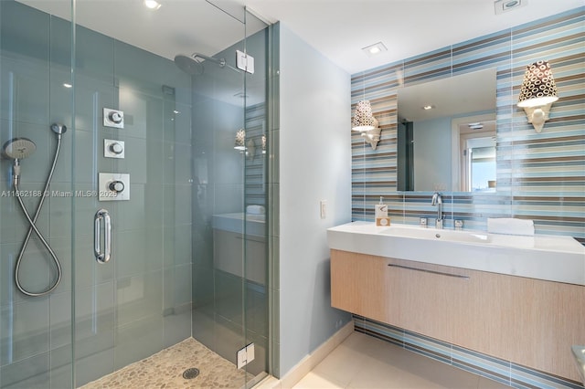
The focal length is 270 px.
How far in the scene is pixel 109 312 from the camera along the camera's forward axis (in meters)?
1.64

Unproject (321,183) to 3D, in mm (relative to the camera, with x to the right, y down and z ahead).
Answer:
(217, -86, 2035)

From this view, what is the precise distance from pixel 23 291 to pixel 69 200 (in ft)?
1.72

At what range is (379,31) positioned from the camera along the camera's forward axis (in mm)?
1759

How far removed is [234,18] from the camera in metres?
1.57

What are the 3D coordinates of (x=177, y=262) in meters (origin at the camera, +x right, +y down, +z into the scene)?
(-0.81, 0.48, 1.90)

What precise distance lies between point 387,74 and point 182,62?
1.57m

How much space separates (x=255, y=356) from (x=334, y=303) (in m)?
0.63

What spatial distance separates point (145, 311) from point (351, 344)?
5.19ft

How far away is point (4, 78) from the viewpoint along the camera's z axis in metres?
1.27

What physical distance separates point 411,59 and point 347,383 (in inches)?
93.8

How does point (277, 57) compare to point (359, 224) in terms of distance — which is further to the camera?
point (359, 224)

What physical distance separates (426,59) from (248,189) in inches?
65.5

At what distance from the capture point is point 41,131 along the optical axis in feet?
4.59

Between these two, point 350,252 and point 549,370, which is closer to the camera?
point 549,370

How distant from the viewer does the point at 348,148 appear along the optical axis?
238cm

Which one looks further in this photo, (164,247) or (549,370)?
(164,247)

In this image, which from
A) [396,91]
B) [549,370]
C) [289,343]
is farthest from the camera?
[396,91]

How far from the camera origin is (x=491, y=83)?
5.92ft

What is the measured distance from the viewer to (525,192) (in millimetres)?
1701

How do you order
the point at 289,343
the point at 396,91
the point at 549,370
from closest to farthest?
the point at 549,370 → the point at 289,343 → the point at 396,91

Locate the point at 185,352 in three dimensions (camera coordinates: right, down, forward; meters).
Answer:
(-0.73, 1.08, 1.84)

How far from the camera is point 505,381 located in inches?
69.2
